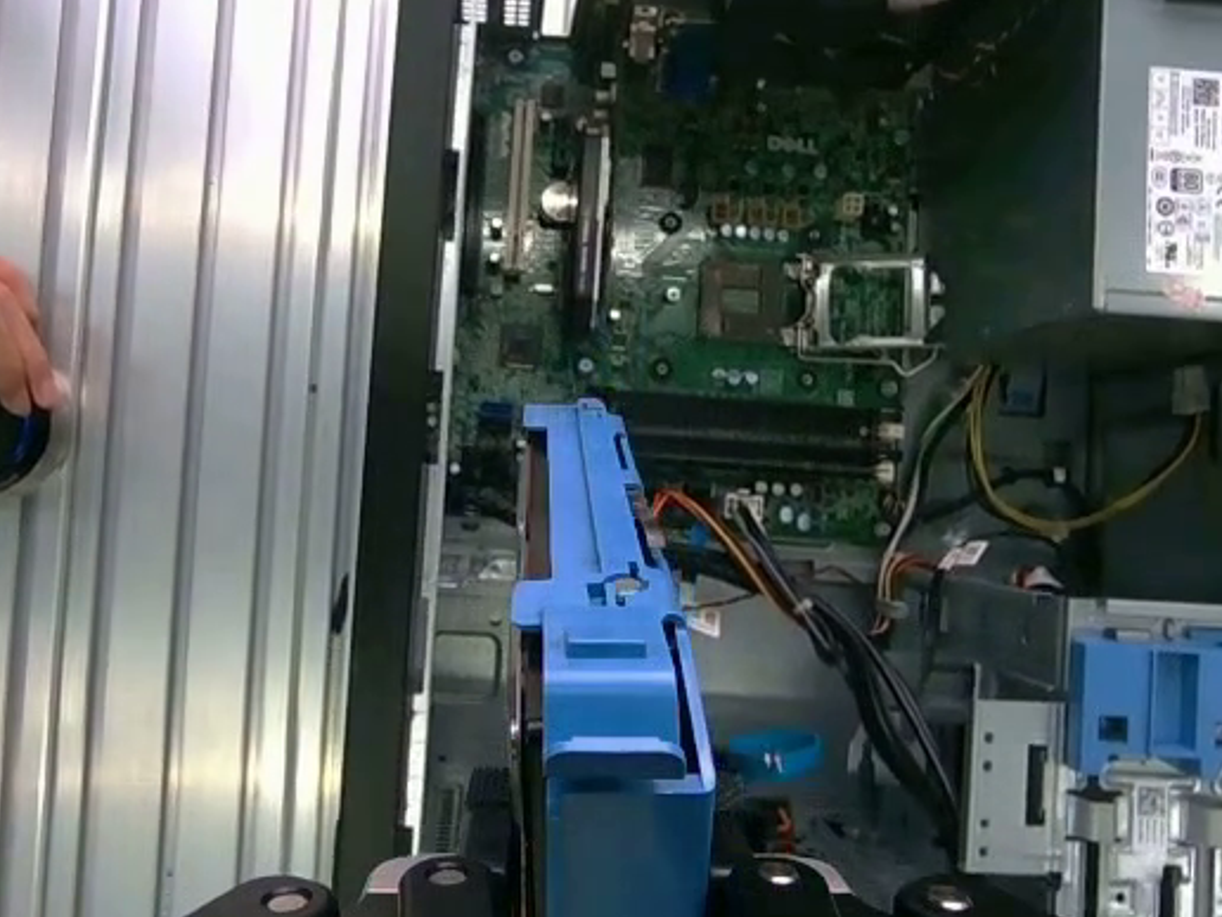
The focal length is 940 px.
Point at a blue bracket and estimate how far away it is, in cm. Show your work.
Location: (1199, 702)
Endpoints: (1182, 638), (1182, 768)
Span in the image = 768 − 638 = 130 px
Actual span ≈ 4.6 cm
Depth = focal length × actual span ÷ span in the image = 940 × 4.6 ÷ 130 = 33.3 cm
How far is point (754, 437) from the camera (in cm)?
46.8
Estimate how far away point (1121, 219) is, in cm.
34.3
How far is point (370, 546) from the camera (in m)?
0.307
